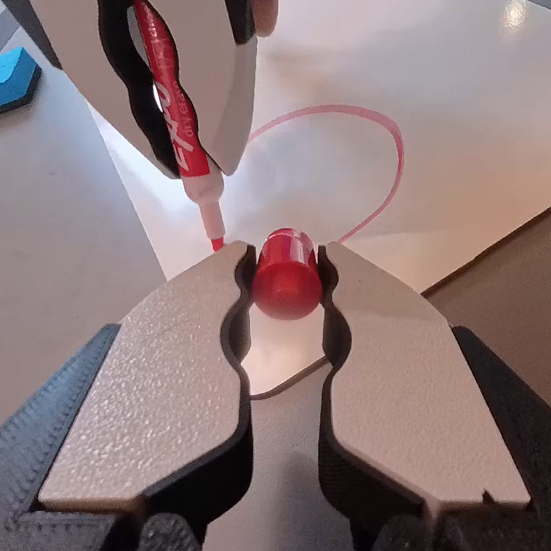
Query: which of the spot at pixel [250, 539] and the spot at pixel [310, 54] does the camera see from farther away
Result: the spot at pixel [310, 54]
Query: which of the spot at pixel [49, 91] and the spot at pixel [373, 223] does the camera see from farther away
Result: the spot at pixel [49, 91]
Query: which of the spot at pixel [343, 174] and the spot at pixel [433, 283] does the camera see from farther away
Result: the spot at pixel [343, 174]
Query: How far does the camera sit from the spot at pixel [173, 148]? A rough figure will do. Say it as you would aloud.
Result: nineteen centimetres
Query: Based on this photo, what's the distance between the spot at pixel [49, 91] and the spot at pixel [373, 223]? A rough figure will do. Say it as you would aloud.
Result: twenty-nine centimetres
